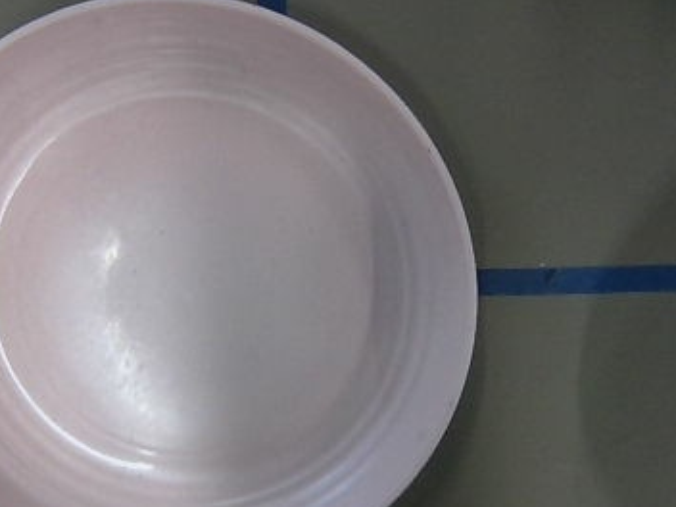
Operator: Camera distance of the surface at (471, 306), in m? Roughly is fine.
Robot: 0.28
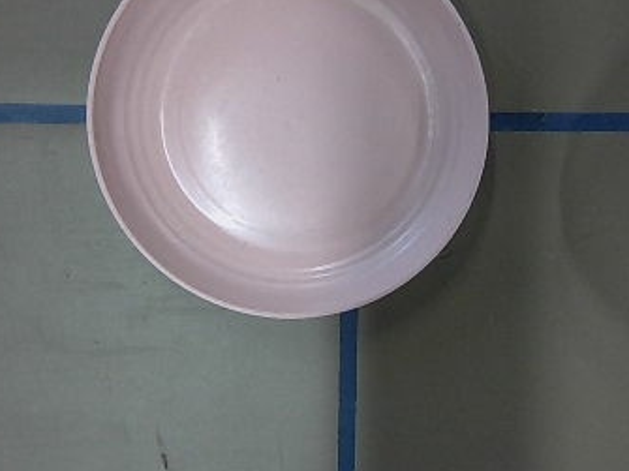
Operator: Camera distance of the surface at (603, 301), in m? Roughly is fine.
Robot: 0.48
